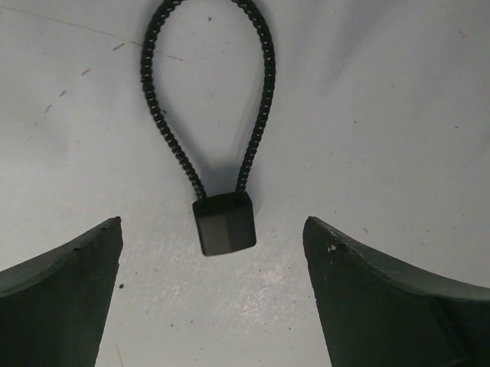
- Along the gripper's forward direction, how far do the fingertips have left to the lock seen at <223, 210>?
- 2.4 centimetres.
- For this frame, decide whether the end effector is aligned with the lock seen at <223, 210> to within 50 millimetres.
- Yes.
